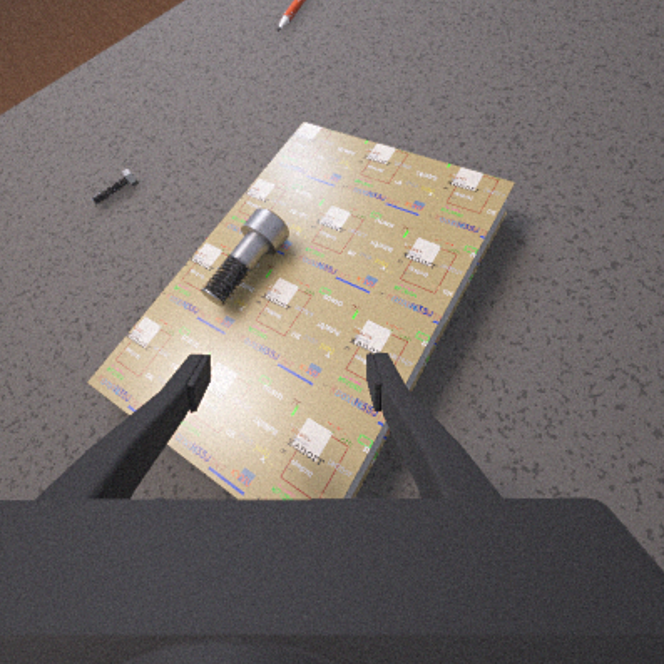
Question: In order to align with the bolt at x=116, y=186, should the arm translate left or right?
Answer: Measured against the claw, the bolt at x=116, y=186 lies left.

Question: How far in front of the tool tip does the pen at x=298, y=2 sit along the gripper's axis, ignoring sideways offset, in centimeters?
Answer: The pen at x=298, y=2 lies ahead of the gripper tips, along the gripper axis, by 34.8 centimeters.

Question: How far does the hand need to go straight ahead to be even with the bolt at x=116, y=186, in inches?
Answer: Along the gripper's pointing direction, the bolt at x=116, y=186 lies ahead of the fingertips by 8.3 inches.

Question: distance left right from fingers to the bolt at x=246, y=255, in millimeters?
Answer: Lining my fingers up with the bolt at x=246, y=255 takes a sideways move of 28 millimeters to the left.

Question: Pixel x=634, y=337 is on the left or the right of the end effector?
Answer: Measured against the claw, pixel x=634, y=337 lies right.

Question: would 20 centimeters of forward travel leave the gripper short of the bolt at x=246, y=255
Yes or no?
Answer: no

